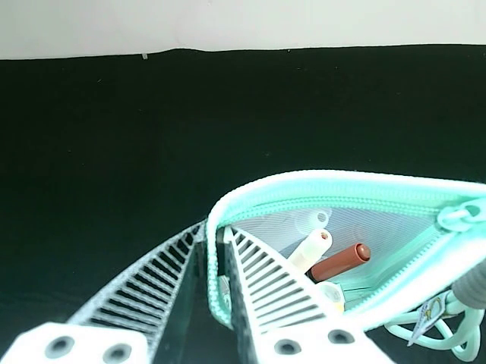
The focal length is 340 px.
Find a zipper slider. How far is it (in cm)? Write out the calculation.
Location: (459, 218)
Edges: (460, 205), (467, 229)
Apparent size = sqrt((467 - 460)**2 + (229 - 205)**2) = 25 px
Physical size ~ 1.1 cm
Distance from the camera = focal length * physical size / apparent size = 340 * 1.1 / 25 = 15.0 cm
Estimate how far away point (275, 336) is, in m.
0.078
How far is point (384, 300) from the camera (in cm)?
14.5
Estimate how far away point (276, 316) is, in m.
0.087
